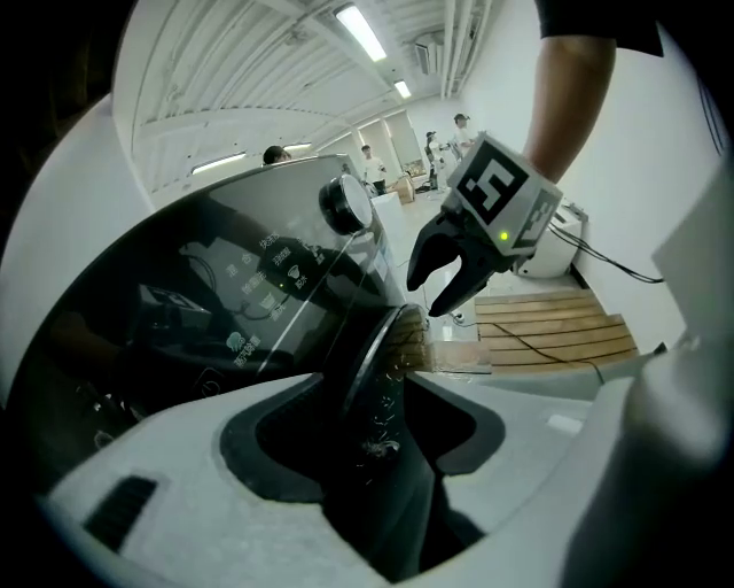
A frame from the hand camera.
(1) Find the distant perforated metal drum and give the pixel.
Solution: no distant perforated metal drum in this image
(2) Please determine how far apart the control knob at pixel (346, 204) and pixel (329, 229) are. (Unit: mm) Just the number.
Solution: 31
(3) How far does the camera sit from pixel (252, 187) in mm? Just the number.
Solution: 89
